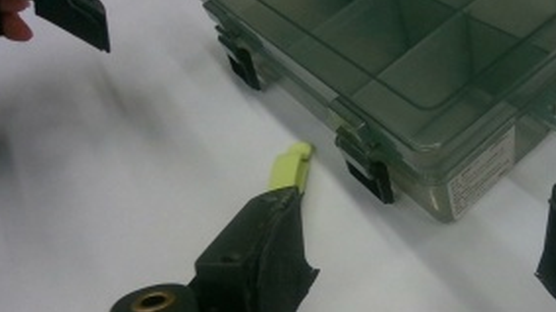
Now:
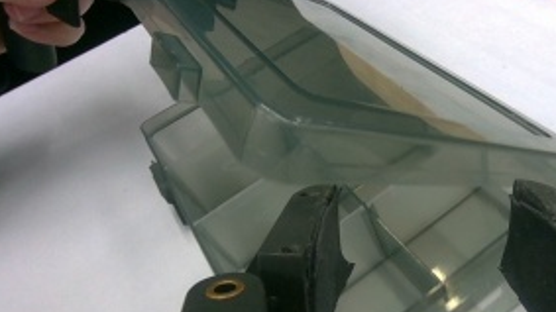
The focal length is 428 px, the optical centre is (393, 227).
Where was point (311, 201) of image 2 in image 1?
on the gripper
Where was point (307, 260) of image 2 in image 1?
on the gripper
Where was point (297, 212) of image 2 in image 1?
on the gripper
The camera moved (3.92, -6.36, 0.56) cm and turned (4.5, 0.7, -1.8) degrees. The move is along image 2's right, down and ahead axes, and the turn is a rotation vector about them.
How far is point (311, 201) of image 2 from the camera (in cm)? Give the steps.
Same point in image 1: it moves with the camera, so can't triangulate
Estimated depth ≈ 9.8 cm
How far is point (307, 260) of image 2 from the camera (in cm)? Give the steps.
Same point in image 1: it moves with the camera, so can't triangulate
Estimated depth ≈ 7.7 cm
